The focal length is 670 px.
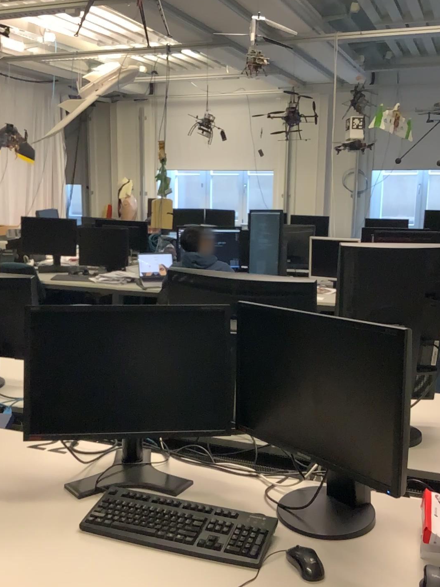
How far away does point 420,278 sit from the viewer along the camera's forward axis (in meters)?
2.14

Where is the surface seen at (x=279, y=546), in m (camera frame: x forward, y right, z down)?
(1.53, 0.14, 0.58)

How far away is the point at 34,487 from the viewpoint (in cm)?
181

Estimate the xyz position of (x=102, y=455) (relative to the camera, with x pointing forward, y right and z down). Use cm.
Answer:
(203, -36, 50)

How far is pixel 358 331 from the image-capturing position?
149cm

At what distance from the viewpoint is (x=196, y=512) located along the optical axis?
5.32ft

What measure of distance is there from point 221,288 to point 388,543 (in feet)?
3.42

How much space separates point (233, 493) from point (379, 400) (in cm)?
56

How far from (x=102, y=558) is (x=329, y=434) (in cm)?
59

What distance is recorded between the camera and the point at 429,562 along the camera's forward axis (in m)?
1.42

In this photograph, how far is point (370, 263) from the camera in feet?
7.07

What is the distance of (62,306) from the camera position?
182 cm

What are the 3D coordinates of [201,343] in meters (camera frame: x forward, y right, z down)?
(1.82, -0.05, 0.14)

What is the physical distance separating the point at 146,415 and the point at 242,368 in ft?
0.95

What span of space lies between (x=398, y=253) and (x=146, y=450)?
1013 millimetres

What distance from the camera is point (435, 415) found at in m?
2.41

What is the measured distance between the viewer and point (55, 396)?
1.78 m
